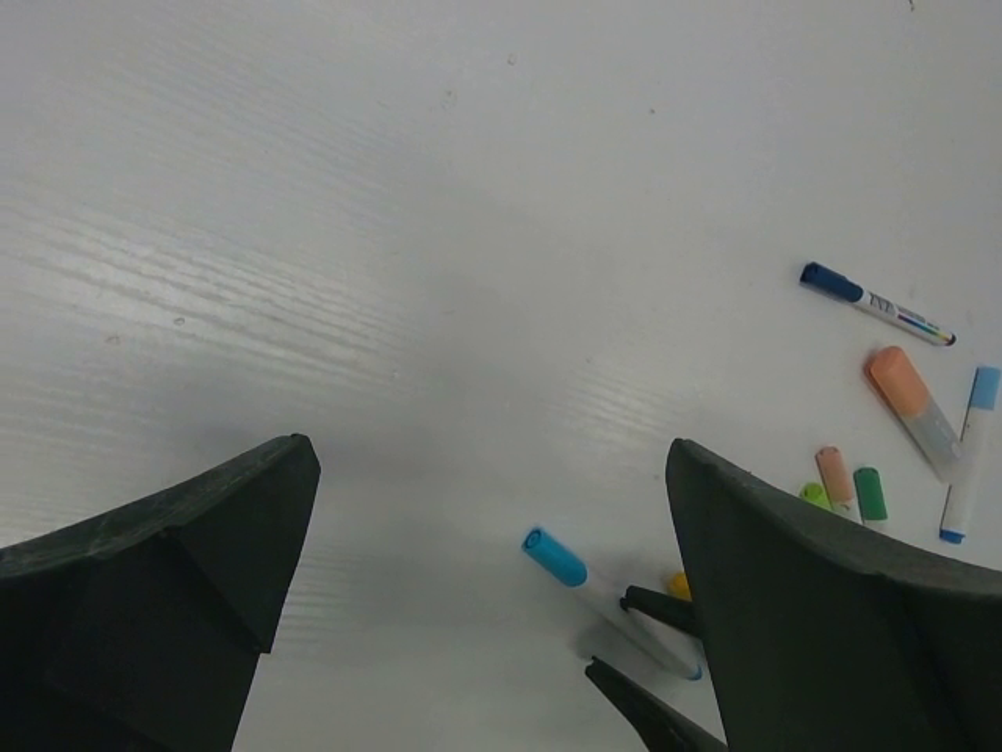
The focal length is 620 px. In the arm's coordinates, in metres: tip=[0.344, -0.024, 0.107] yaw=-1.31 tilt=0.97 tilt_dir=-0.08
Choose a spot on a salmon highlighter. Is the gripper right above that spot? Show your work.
Salmon highlighter: at (893, 372)
Going straight down, the gripper lands at: (387, 423)
Error right in the picture ≈ 0.292 m
Error up in the picture ≈ 0.023 m
Picture right, in the arm's axes = (cos(yaw), sin(yaw)) = (cos(-1.31), sin(-1.31)) = (0.258, -0.966)
Picture up, in the arm's axes = (-sin(yaw), cos(yaw)) = (0.966, 0.258)
Move = error right · picture right + error up · picture up = 0.292 · (0.258, -0.966) + 0.023 · (0.966, 0.258) = (0.098, -0.276) m
New position = tip + move = (0.344, -0.024) + (0.098, -0.276) = (0.442, -0.300) m
Distance to move = √(0.098² + (-0.276)²) = 0.293 m
Lined up (within 0.02 m)? 0.293 ≥ 0.02, so no
